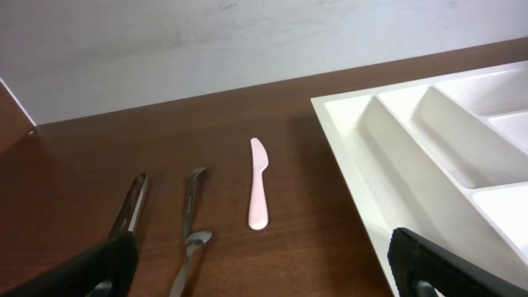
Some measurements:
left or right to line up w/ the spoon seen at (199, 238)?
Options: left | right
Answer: left
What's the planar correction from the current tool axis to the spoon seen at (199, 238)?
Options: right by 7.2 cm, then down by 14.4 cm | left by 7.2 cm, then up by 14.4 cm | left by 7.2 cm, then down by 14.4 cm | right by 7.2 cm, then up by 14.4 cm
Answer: left by 7.2 cm, then down by 14.4 cm
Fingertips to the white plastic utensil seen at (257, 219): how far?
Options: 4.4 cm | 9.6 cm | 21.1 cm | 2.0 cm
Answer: 21.1 cm
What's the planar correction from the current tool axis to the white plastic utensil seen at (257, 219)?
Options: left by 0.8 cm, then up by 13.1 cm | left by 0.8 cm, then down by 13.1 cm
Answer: left by 0.8 cm, then down by 13.1 cm
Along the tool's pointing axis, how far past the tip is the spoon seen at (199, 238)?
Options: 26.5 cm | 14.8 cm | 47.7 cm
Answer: 14.8 cm
